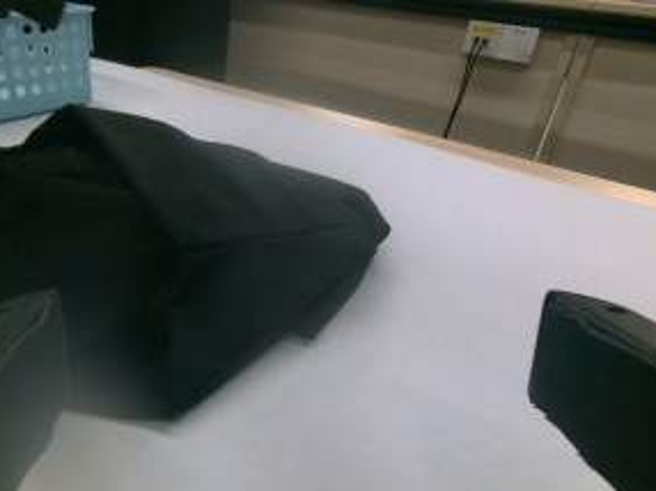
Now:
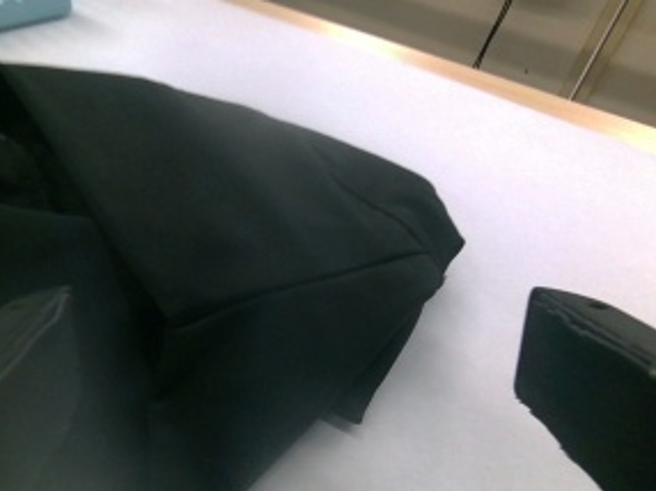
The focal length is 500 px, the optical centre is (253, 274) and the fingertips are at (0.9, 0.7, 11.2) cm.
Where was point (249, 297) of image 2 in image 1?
[234, 242]
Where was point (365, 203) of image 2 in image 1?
[315, 200]
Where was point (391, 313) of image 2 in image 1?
[333, 262]
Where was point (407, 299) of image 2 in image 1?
[342, 253]
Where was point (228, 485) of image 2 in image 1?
[223, 365]
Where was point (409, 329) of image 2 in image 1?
[353, 283]
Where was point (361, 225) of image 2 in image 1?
[308, 207]
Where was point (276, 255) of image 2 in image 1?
[251, 222]
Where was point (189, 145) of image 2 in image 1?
[193, 158]
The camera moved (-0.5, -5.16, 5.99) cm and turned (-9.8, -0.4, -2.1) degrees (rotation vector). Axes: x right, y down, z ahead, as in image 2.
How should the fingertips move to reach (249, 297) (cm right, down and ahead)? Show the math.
Same point in image 1: (234, 242)
Lens distortion: small
Corrected for the turn = (234, 242) rotated by (9.8, 0.4, 2.1) degrees = (240, 154)
Shift in y = 154 - 297 = -143 px
Pixels from centre = 154 - 274 = -120 px
Depth = (focal length * move down - pixels from centre * move ahead) / shift = (500 * (-5.16) - (-120) * 5.99) / (-143) = (-2580 - (-718.8)) / (-143) = -1861.2 / (-143) = 13.0 cm
Right of the camera = (x - centre x) * depth / focal length = (249 - 253) * 13.0 / 500 = -0.1 cm
Down from the camera = (y - centre y) * depth / focal length = (297 - 274) * 13.0 / 500 = 0.6 cm
From the fingertips = (right, down, depth) - fingertips = (-0.1, 0.6, 13.0) - (0.9, 0.7, 11.2) = (-1.0, -0.1, 1.8) cm
Is that point where the fingertips would close? no
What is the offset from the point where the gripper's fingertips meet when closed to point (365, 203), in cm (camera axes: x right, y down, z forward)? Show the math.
Same point in image 1: (315, 200)
Lens distortion: small
Corrected for the turn = (315, 200) rotated by (9.8, 0.4, 2.1) degrees = (326, 112)
Shift in y = 112 - 203 = -91 px
Pixels from centre = 112 - 274 = -162 px
Depth = (focal length * move down - pixels from centre * move ahead) / shift = (500 * (-5.16) - (-162) * 5.99) / (-91) = (-2580 - (-970.38)) / (-91) = -1609.62 / (-91) = 17.7 cm
Right of the camera = (x - centre x) * depth / focal length = (365 - 253) * 17.7 / 500 = 4.0 cm
Down from the camera = (y - centre y) * depth / focal length = (203 - 274) * 17.7 / 500 = -2.5 cm
From the fingertips = (right, down, depth) - fingertips = (4.0, -2.5, 17.7) - (0.9, 0.7, 11.2) = (3.1, -3.2, 6.5) cm
Is that point where the fingertips would close? no
